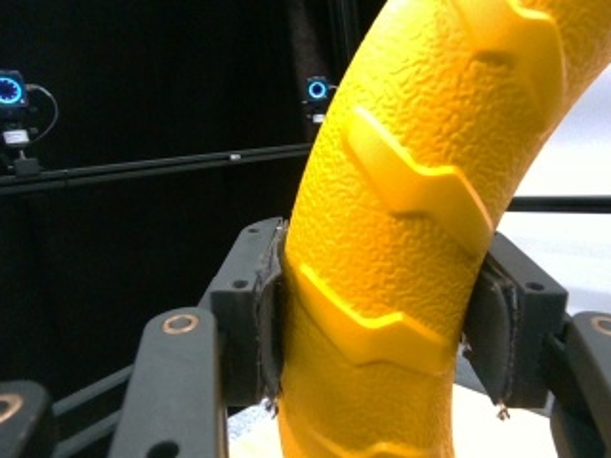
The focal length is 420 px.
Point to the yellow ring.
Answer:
[398,237]

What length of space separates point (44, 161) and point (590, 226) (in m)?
1.706

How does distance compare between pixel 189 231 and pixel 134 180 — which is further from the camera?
pixel 189 231

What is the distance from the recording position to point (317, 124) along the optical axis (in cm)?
145.9

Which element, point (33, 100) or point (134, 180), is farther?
point (134, 180)

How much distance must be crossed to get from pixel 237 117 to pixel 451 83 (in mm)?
1338

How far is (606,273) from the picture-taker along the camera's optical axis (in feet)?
4.651

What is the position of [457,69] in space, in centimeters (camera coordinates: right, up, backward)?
(2.4, 2.6, -6.5)

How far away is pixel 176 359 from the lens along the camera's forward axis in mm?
66

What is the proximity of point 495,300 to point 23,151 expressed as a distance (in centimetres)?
114.0

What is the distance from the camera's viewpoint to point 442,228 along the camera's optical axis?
72 mm

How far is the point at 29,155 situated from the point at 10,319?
1.323 feet

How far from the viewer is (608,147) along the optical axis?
4.441ft

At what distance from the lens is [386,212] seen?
72 millimetres

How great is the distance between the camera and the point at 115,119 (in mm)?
1119

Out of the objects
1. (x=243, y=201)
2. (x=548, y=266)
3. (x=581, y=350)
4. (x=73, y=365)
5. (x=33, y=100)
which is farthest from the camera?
(x=548, y=266)

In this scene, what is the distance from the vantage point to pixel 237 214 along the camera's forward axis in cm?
137.3

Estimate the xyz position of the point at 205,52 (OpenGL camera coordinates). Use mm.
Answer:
(-297, 528, -1258)
